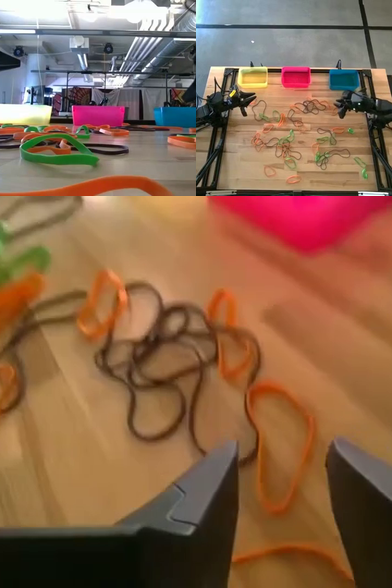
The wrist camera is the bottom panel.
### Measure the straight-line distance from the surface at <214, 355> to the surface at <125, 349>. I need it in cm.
About 6.9 cm.

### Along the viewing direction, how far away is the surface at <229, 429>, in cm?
About 20.8 cm.

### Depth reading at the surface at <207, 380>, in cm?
About 23.3 cm.

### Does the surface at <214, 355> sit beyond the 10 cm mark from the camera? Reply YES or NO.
YES.

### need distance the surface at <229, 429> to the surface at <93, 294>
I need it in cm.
About 18.4 cm.

